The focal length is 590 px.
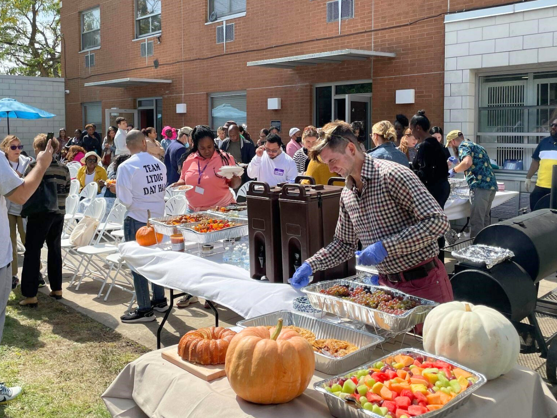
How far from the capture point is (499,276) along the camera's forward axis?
11.9ft

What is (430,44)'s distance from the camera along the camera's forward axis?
37.8 ft

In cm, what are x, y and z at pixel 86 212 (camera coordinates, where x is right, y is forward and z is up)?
(-258, 793, -5)

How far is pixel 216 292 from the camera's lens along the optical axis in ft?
12.6

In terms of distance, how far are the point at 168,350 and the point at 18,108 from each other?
13.6 m

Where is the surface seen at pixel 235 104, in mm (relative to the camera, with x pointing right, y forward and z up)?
(-1176, 16122, 2841)

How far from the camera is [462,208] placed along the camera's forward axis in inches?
319

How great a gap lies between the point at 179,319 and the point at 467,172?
446cm

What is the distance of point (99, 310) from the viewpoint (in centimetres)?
640

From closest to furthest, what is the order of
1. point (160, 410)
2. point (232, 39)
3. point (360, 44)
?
point (160, 410) → point (360, 44) → point (232, 39)

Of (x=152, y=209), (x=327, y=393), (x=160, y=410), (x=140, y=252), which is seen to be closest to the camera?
(x=327, y=393)

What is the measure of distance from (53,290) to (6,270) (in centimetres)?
302

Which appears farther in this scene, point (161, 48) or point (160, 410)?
point (161, 48)

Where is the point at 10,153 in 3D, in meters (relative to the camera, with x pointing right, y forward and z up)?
(-3.16, 6.96, 0.66)

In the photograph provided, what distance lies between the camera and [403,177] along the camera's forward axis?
3.09m

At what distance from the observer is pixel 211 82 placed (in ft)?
54.2

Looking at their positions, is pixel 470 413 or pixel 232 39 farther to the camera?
pixel 232 39

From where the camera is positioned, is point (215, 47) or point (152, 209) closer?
point (152, 209)

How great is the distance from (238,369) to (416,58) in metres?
10.6

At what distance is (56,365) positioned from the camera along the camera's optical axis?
489cm

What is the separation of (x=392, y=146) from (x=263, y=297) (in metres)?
3.44

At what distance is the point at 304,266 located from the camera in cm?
329

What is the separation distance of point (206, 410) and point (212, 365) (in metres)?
0.31
